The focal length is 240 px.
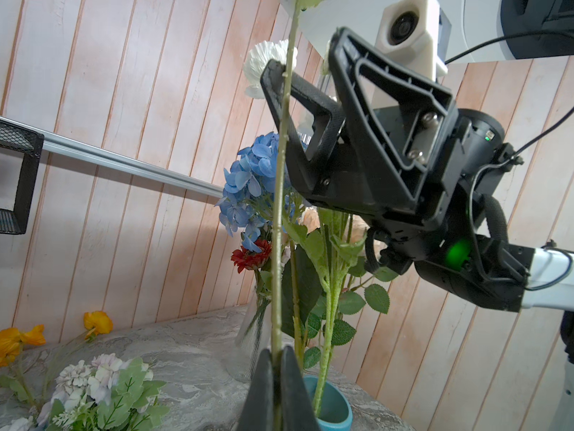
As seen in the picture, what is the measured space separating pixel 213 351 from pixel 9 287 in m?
0.43

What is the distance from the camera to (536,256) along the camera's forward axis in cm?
23.5

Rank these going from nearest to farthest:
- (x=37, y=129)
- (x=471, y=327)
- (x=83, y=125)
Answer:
1. (x=37, y=129)
2. (x=83, y=125)
3. (x=471, y=327)

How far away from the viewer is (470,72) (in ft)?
2.41

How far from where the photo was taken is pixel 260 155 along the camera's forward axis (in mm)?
268

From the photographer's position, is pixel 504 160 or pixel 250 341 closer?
pixel 504 160

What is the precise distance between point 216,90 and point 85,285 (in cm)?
55.1

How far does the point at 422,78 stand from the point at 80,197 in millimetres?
601

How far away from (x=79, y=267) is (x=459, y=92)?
1077 millimetres

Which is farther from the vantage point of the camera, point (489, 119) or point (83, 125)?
point (83, 125)

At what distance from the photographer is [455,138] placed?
15.0 cm

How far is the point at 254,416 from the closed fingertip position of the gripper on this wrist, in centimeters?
3.2

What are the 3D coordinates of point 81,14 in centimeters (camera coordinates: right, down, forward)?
(-36.6, -33.5, 42.1)

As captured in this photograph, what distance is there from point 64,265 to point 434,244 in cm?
64.9

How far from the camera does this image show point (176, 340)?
598 millimetres

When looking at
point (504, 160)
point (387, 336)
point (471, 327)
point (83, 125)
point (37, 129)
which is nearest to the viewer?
point (504, 160)

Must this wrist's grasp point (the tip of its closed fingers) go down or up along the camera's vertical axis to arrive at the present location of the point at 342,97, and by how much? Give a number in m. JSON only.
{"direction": "up", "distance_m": 0.104}

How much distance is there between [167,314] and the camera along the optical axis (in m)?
0.69

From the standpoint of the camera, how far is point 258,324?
0.57 meters

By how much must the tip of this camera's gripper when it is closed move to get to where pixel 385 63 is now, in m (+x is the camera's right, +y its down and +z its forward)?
(0.053, -0.122, 0.028)

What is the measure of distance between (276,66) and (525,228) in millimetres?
768

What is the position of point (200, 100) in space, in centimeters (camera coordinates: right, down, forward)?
(-23.0, -28.2, 63.2)

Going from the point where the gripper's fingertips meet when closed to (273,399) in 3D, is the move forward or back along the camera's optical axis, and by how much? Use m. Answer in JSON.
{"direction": "back", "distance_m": 0.020}

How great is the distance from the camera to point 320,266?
24.6 centimetres

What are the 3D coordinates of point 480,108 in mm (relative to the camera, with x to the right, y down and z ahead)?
(538, -278, 709)

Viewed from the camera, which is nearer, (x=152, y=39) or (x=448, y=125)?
(x=448, y=125)

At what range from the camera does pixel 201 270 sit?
75.7cm
